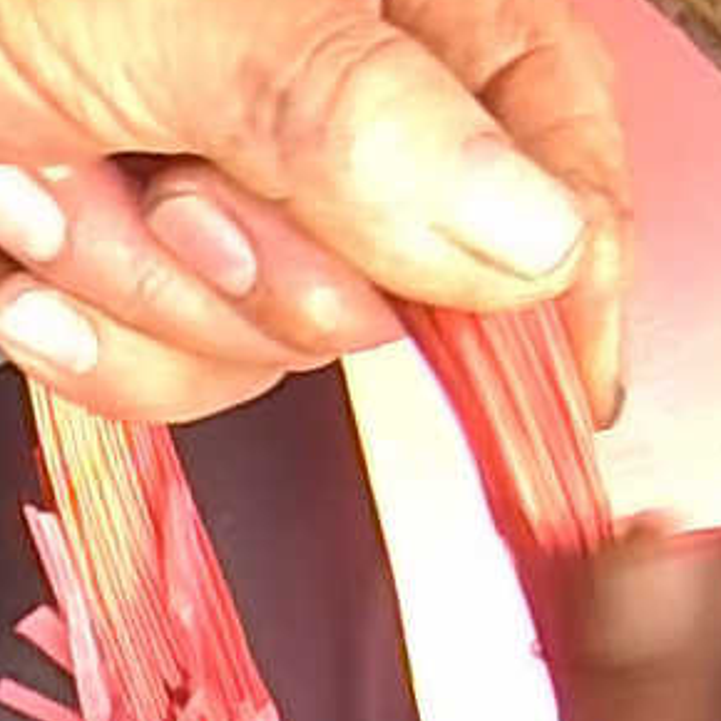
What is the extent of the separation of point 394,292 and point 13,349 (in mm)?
62

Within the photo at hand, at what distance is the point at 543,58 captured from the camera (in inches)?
8.42

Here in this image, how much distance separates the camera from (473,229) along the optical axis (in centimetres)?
19.1

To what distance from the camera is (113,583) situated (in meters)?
0.266

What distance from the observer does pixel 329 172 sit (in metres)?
0.187

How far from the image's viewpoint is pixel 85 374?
234 mm

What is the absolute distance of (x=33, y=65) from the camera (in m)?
0.191

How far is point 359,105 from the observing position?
0.604 ft

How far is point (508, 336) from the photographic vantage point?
7.97 inches

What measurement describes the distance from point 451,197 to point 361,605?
0.255 metres

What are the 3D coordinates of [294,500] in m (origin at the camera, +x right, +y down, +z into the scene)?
(-0.018, 0.039, 0.429)

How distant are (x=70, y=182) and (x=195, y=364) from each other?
33mm

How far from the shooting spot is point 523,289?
194 millimetres

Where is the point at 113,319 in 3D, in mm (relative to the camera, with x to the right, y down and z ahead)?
(-35, -5, 229)

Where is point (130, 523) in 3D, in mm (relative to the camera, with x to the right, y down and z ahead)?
(-38, 28, 266)
